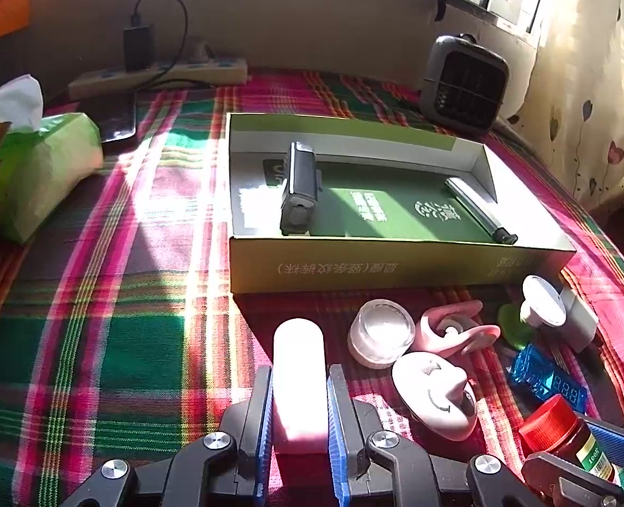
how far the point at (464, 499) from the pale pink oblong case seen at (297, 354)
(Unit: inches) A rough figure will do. approx. 3 inches
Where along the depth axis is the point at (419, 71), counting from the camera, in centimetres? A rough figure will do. approx. 54 centimetres
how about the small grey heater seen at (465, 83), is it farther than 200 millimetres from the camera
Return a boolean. true
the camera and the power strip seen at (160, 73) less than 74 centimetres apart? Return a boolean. true
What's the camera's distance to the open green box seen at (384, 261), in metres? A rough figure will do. approx. 0.16 metres
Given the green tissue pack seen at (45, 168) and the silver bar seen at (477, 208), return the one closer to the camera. the green tissue pack
